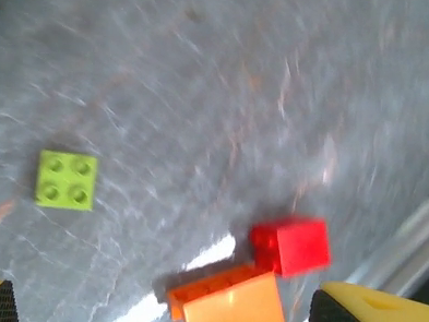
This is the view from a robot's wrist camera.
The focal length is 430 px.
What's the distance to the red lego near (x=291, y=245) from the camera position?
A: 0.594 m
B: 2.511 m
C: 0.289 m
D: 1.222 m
C
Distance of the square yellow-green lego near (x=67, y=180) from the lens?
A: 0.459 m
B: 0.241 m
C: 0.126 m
B
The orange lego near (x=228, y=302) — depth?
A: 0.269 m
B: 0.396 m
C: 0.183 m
A
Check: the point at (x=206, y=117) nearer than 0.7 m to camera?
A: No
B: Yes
B
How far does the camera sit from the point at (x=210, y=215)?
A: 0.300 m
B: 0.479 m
A
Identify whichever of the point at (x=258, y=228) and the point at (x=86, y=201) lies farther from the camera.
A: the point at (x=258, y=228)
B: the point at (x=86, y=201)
A
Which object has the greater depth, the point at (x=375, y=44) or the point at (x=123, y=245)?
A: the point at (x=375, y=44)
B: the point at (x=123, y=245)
A
